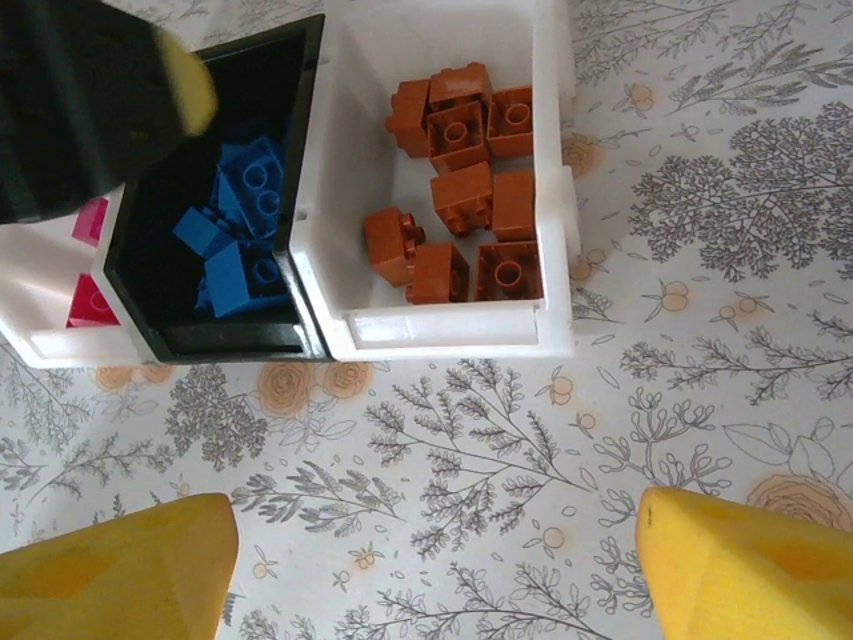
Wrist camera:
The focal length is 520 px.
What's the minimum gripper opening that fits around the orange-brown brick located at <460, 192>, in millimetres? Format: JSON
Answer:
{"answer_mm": 29}
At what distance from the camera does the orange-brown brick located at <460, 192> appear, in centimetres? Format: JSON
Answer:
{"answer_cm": 26.5}
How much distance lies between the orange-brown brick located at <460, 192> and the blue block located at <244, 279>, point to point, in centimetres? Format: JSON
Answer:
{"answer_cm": 11.8}
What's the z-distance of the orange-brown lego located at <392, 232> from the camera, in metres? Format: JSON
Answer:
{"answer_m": 0.271}
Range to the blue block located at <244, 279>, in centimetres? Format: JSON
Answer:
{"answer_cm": 26.4}
